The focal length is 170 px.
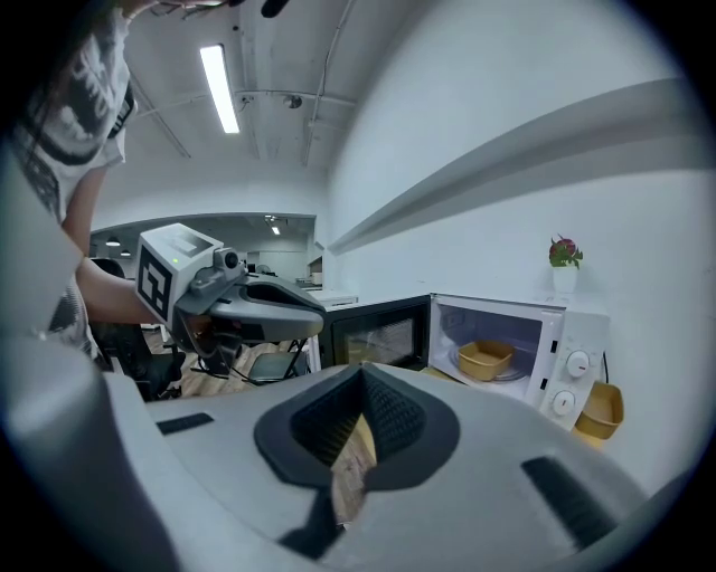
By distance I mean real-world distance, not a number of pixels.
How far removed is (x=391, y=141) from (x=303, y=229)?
11.986 feet

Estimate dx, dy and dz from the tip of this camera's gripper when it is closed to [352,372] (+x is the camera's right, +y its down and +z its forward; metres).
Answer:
(0.003, 0.003, -0.010)

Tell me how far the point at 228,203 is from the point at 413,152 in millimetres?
3237

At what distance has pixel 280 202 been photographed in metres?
2.82

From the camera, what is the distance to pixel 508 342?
0.48m

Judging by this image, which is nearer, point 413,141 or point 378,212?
point 413,141

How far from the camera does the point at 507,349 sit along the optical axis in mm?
375

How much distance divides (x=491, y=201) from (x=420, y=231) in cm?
48.1

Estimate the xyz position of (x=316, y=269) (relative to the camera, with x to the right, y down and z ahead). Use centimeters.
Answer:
(-109.4, -30.6, 419.5)

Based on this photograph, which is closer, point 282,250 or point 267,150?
point 267,150

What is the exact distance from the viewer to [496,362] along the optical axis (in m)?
0.38

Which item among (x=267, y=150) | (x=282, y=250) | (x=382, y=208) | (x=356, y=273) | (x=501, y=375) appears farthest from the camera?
(x=282, y=250)

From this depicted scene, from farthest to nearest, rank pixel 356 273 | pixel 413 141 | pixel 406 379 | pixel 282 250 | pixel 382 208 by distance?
pixel 282 250 → pixel 356 273 → pixel 382 208 → pixel 413 141 → pixel 406 379

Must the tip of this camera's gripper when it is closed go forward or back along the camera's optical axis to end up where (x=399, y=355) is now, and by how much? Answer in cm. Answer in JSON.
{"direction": "forward", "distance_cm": 37.6}

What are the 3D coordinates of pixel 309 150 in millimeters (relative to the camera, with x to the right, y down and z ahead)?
(-890, -2353, 2502)

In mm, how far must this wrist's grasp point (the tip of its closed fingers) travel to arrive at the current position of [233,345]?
135

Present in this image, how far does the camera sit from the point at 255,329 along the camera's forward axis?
12.6 cm

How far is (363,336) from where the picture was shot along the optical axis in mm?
448

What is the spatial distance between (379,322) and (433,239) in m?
0.68

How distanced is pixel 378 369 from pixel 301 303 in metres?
0.10

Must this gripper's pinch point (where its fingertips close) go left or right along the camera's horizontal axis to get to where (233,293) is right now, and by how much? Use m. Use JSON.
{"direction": "left", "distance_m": 0.112}

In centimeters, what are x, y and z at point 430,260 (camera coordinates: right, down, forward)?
(41.5, -12.3, 94.2)

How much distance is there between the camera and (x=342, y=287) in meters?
2.65

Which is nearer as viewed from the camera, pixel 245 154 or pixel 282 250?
pixel 245 154

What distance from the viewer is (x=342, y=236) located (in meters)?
2.13

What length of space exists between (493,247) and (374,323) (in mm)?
582

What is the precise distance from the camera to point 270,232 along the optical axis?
4.09 metres
